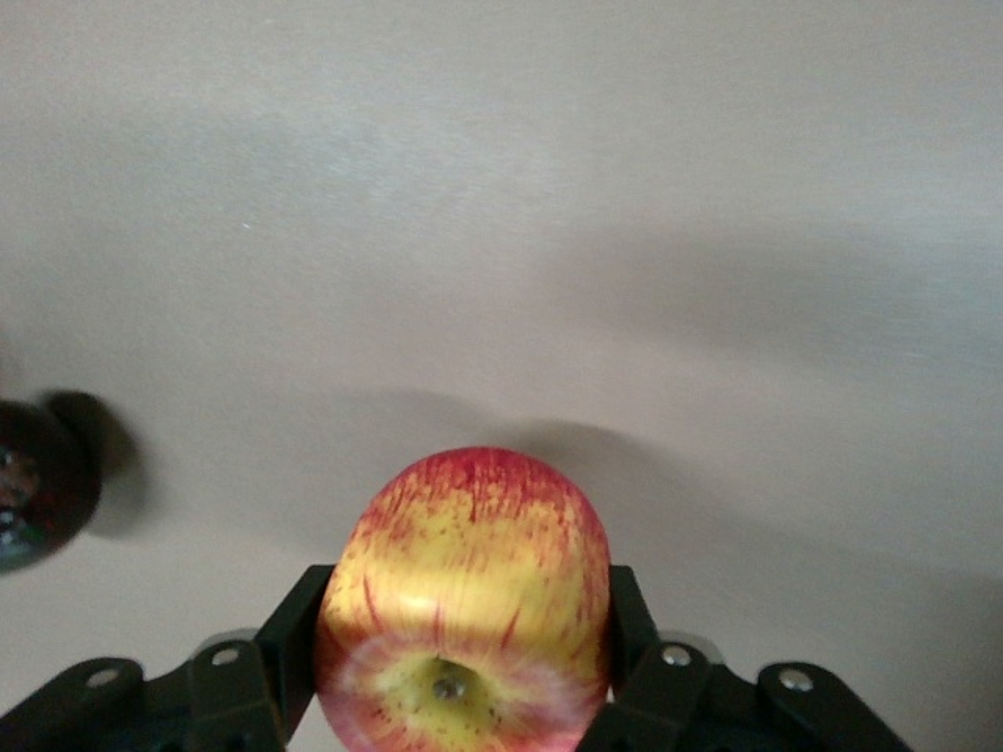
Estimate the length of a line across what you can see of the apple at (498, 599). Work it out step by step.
Physical size ≈ 6.1 cm
Edge pixels: (323, 599), (607, 599)
Size in pixels = 607 - 323 = 284 px
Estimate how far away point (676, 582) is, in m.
0.203
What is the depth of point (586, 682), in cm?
12.3
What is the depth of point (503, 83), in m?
0.175
